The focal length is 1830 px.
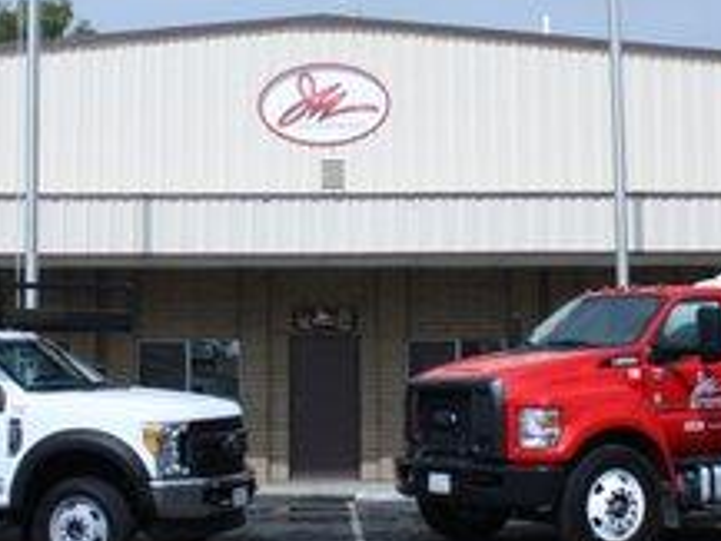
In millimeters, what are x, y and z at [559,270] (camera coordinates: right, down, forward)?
(2926, -2, 26895)

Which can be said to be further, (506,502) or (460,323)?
(460,323)

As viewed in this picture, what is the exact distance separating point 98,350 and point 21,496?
11733mm

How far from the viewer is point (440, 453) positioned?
15.8 metres

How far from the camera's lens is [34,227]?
72.8ft

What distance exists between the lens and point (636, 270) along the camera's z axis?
26.8 metres

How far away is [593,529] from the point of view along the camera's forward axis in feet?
49.8

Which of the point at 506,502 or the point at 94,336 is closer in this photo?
the point at 506,502

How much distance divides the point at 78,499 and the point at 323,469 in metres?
11.9

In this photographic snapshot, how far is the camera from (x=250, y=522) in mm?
18978

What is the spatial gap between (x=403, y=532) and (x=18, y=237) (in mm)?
8929

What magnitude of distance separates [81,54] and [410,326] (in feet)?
20.8

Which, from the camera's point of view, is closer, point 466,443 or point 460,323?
point 466,443

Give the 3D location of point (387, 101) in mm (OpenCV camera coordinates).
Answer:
(390, -2503, 26919)

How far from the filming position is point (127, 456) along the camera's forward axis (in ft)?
48.6

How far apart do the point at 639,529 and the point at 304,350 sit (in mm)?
11984

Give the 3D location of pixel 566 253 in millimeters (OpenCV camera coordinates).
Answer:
(2744, -223, 24402)

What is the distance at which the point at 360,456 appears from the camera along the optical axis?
87.5ft

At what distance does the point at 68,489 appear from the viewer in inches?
588

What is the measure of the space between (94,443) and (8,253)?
10211mm

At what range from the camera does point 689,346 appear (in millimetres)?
16068
